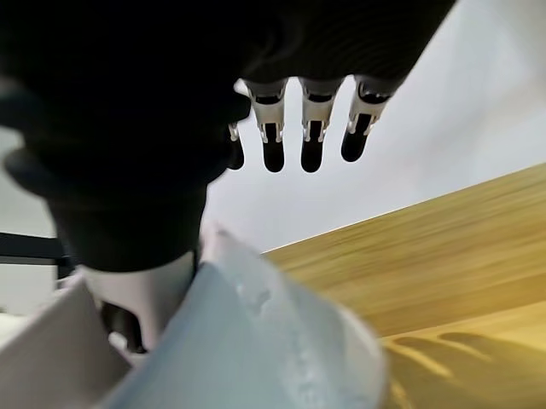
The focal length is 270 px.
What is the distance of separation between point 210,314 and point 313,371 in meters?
0.064

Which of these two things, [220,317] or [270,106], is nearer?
[220,317]

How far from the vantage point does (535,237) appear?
0.152 m

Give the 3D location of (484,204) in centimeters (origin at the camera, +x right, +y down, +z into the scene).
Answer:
(13.9, -0.8, 16.5)

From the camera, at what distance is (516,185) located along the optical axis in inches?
6.37

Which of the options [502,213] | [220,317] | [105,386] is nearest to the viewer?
[220,317]

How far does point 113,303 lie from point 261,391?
5.6 cm

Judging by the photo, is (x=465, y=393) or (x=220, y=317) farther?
(x=465, y=393)

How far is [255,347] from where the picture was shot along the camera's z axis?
2.73 inches

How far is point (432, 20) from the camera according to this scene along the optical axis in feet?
0.198

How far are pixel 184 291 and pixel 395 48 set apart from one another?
0.083 m

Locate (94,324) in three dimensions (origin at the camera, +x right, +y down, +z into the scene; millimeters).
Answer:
(-59, 38, 95)

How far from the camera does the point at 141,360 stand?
2.91 inches

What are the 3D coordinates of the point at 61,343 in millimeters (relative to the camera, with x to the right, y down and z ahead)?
(-67, 43, 90)

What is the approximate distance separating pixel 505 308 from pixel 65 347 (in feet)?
0.677

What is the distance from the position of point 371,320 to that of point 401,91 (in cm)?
21.5

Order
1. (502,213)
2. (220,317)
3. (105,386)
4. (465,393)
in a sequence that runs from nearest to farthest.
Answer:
(220,317) → (105,386) → (465,393) → (502,213)

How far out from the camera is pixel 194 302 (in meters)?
0.075

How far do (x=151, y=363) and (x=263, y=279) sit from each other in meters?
0.039

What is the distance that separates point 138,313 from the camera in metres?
0.070

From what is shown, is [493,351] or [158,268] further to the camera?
[493,351]

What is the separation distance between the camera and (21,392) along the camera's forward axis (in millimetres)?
83

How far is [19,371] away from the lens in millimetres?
83
